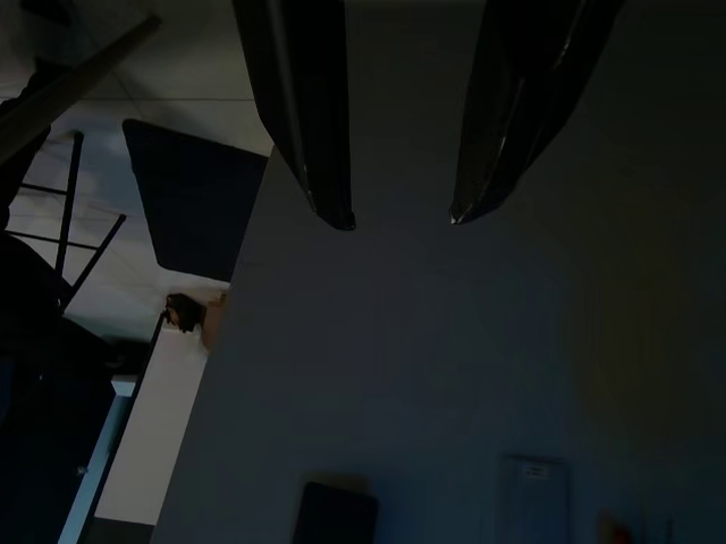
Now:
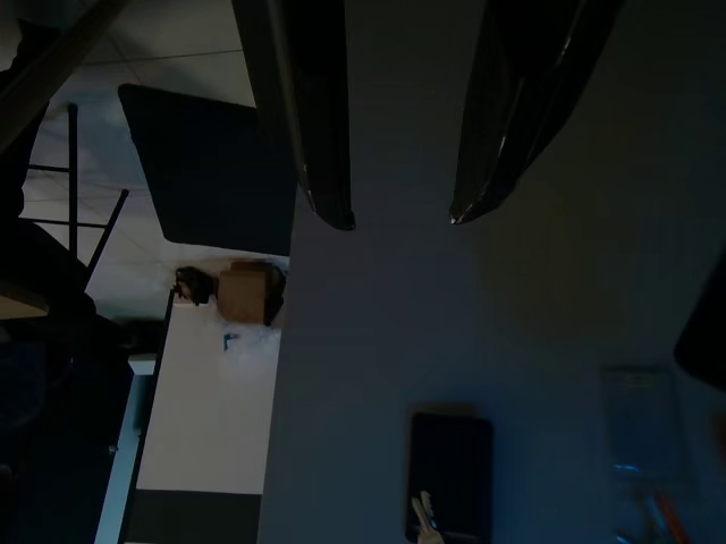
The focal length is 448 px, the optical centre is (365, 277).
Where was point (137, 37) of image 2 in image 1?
[144, 79]
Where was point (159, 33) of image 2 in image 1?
[164, 77]
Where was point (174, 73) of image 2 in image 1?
[175, 113]
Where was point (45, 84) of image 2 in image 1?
[31, 122]
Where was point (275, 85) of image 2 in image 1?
on the gripper
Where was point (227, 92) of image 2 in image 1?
[225, 135]
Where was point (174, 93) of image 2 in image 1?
[174, 131]
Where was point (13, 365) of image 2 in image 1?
out of view
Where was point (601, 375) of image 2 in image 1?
[500, 463]
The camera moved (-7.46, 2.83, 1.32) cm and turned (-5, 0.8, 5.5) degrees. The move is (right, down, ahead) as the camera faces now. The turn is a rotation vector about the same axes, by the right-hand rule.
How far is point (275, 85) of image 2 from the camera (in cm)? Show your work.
In image 1: it moves with the camera, so can't triangulate
Depth by eye ~ 6.8 cm
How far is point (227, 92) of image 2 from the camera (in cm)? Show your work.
In image 1: (225, 135)
Lens distortion: small
Without the rotation = (225, 135) rotated by (5, -0.8, -5.5) degrees = (198, 105)
Parallax in x = 198 - 227 = -29 px
Pixels from centre = 198 - 365 = -167 px
Depth = (focal length * move right - pixels from centre * move ahead) / parallax = (448 * (-7.46) - (-167) * 1.32) / (-29) = (-3342.08 - (-220.44)) / (-29) = -3121.64 / (-29) = 107.6 cm
